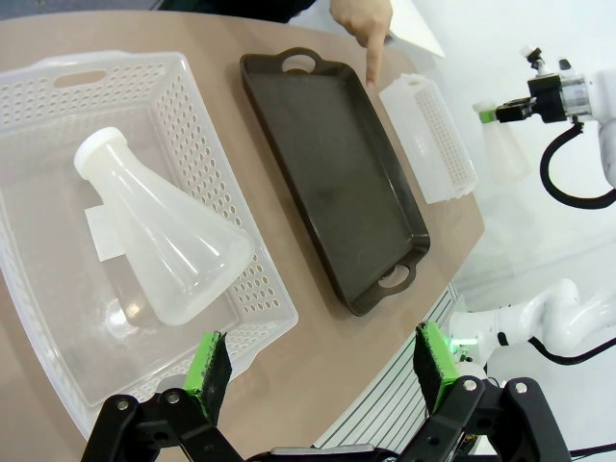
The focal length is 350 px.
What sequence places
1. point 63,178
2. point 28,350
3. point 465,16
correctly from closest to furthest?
point 28,350
point 63,178
point 465,16

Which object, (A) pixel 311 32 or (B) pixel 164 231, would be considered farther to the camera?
(A) pixel 311 32

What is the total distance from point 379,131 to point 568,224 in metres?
1.434

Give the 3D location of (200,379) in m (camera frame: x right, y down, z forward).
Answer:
(-0.033, 0.045, 0.099)

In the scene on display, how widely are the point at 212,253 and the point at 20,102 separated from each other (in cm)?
22.0

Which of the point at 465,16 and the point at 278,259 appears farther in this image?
the point at 465,16

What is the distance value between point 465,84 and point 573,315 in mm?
1240

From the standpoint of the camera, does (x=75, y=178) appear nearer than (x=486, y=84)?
Yes

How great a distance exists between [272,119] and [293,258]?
0.643 feet

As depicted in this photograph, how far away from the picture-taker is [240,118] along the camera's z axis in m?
0.429

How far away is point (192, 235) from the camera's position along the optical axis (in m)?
0.265

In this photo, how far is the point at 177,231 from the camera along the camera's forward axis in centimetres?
26.1

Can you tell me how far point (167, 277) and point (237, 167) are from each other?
19.5cm

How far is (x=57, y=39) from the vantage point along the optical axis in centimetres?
27.2

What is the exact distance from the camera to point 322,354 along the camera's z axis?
422mm

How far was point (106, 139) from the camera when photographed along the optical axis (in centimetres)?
24.8

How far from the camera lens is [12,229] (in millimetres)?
221

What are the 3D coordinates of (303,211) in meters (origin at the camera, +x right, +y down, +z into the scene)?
(-0.005, -0.032, 0.446)

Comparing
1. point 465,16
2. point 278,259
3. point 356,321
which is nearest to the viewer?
point 278,259

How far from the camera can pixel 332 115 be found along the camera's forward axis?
0.568m

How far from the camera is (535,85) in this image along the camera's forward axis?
0.483 meters

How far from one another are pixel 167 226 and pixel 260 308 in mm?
125

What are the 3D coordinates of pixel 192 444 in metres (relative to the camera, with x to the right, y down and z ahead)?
(-0.029, 0.052, 0.073)
